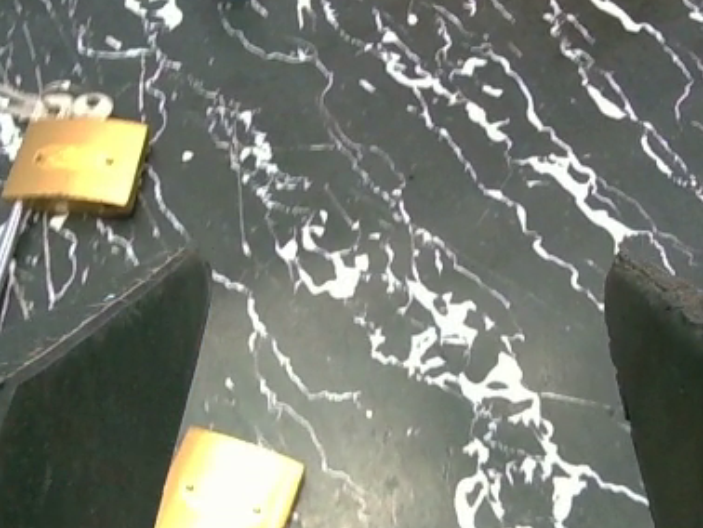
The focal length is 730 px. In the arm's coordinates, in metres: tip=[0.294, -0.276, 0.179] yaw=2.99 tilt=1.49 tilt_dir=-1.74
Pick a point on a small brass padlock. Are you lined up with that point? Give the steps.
Small brass padlock: pixel (79, 164)
Where the gripper would land if lowered vertically: (355, 473)
Gap right in the picture ≈ -0.134 m
Gap up in the picture ≈ 0.126 m
Picture right, in the arm's axes = (cos(yaw), sin(yaw)) = (cos(2.99), sin(2.99)) = (-0.989, 0.151)
Picture up, in the arm's axes = (-sin(yaw), cos(yaw)) = (-0.151, -0.989)
Move = gap right × picture right + gap up × picture up = -0.134 × (-0.989, 0.151) + 0.126 × (-0.151, -0.989) = (0.114, -0.145) m
Goal = tip + move = (0.294, -0.276) + (0.114, -0.145) = (0.408, -0.421) m
Length of the move = √(0.114² + (-0.145)²) = 0.184 m
Lined up (within 0.02 m)? 0.184 ≥ 0.02, so no
